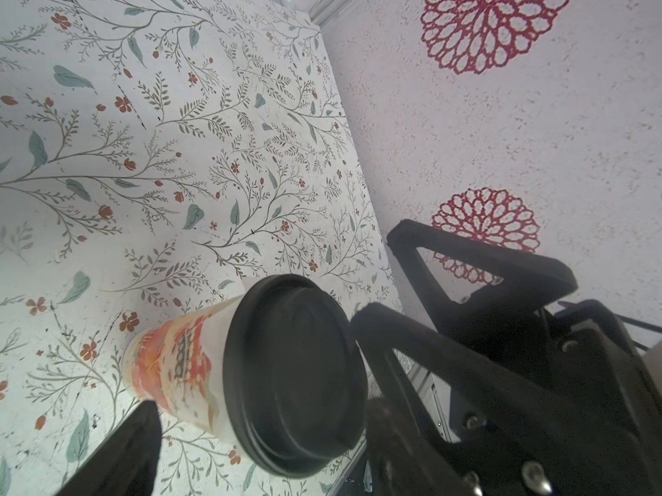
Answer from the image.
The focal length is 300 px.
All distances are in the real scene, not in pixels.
Prompt: Please compute the straight-line distance between the spot at pixel [232, 106] and the spot at pixel [117, 385].
Response: approx. 13.0 inches

Prompt: What's the depth of the spot at pixel [603, 20] in this frame?
Response: approx. 19.9 inches

Prompt: Give me the direct distance from the spot at pixel [598, 160] to the spot at pixel [316, 162].
Response: approx. 16.5 inches

Prompt: Tell me the distance between the spot at pixel [252, 495] and the spot at pixel [603, 20].
Response: approx. 28.7 inches

Prompt: closer one? the spot at pixel [252, 495] / the spot at pixel [598, 160]
Response: the spot at pixel [252, 495]

Prompt: Is the spot at pixel [102, 11] farther from the camera than the spot at pixel [316, 162]?
Response: no

